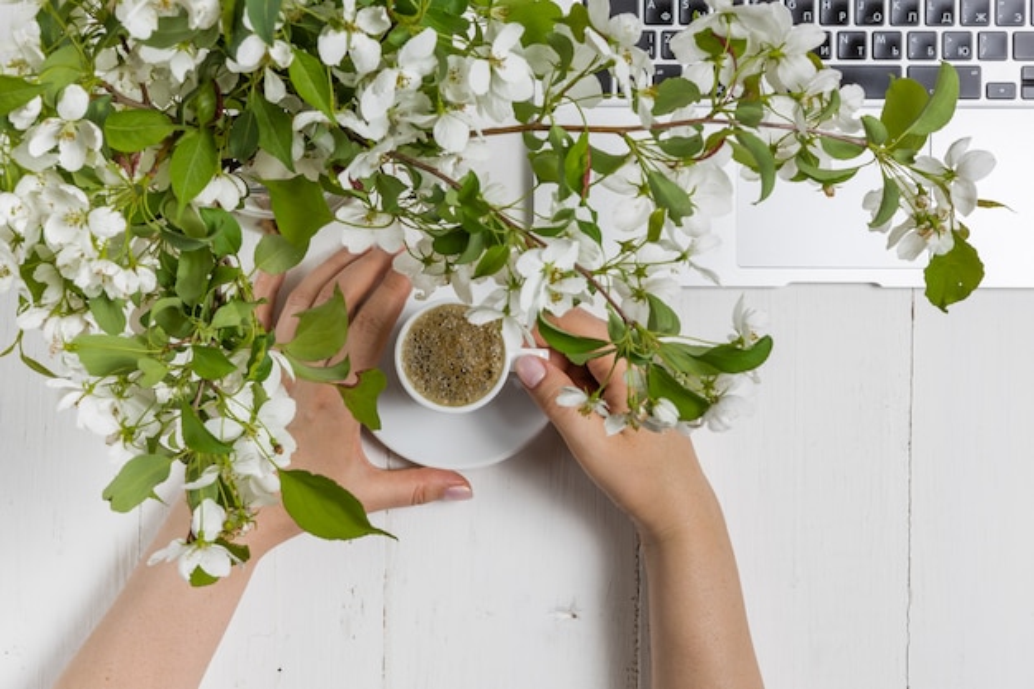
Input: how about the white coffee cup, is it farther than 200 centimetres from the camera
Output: No
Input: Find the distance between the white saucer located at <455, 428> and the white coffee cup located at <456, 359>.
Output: Approx. 4.5 centimetres
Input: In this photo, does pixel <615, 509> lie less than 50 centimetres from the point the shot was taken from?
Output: No
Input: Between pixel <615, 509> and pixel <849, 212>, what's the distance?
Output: Approx. 22.5 centimetres
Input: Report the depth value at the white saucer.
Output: Approx. 88.7 centimetres
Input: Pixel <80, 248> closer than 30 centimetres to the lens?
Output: No
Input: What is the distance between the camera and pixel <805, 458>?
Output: Approx. 92.5 centimetres
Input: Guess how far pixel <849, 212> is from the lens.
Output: Approx. 87.2 centimetres
